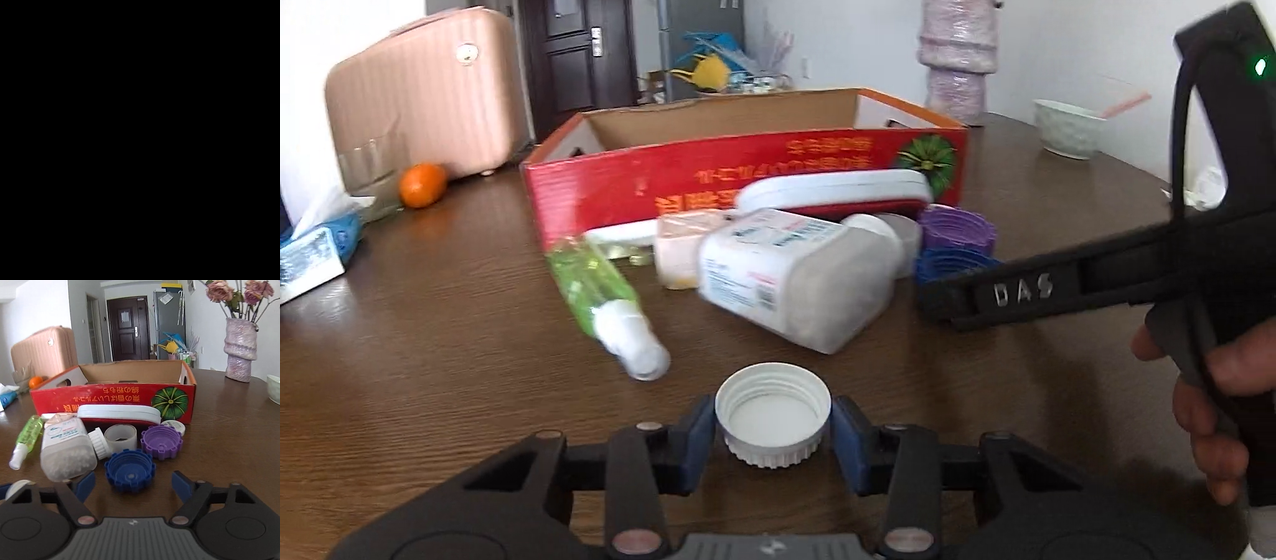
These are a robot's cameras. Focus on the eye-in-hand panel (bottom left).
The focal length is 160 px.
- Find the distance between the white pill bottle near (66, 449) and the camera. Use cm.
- Approximately 16.1 cm.
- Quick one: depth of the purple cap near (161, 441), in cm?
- That's 19.7 cm.
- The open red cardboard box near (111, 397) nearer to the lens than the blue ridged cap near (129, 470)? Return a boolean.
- False
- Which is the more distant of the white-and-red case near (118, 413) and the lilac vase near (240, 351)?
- The lilac vase is the farther one.
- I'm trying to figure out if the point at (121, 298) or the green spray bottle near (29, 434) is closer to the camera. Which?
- The green spray bottle near (29, 434) is closer.
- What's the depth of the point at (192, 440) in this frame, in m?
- 0.223 m, roughly.
